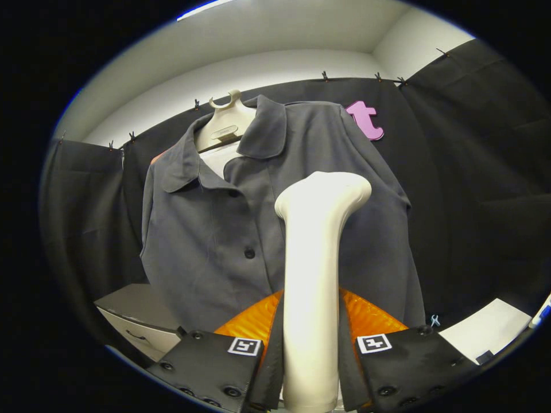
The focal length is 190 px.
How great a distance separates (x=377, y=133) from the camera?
87.2 cm

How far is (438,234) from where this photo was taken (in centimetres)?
76.8

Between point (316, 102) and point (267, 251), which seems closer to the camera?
point (267, 251)

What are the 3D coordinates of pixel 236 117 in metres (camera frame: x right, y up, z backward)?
(-0.078, 0.183, -0.302)

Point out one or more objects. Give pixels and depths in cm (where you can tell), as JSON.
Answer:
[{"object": "small blue clip", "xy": [435, 320], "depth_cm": 65.1}, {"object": "cream hanger", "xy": [225, 123]}, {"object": "grey collared shirt", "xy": [214, 229], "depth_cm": 26.3}, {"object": "cream garment steamer", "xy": [314, 258], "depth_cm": 10.8}]

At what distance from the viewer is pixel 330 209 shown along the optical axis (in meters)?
0.13

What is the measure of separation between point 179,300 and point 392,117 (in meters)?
1.34

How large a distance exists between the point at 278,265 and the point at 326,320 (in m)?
0.16

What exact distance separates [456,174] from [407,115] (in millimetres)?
545

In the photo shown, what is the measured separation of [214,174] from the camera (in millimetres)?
267

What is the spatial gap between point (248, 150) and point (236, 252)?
166 mm

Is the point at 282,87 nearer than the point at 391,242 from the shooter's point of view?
No

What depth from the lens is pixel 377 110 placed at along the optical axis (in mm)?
881

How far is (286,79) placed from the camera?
1002mm

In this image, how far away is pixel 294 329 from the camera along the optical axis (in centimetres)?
7.9

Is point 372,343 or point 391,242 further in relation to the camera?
point 391,242

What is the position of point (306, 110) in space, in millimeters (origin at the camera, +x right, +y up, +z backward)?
(42, 181, -267)

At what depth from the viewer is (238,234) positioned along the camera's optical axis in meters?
0.26
